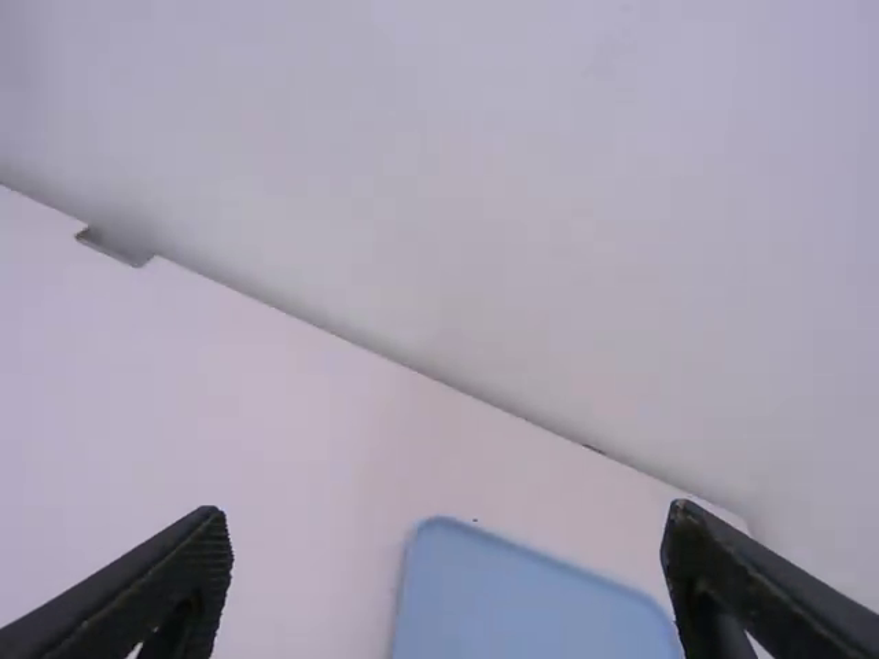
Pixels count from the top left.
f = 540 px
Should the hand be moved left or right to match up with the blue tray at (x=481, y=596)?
right
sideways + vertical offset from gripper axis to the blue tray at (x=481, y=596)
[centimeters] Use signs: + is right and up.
(3.0, -30.3)
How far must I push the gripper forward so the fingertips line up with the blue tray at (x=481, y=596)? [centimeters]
22.6
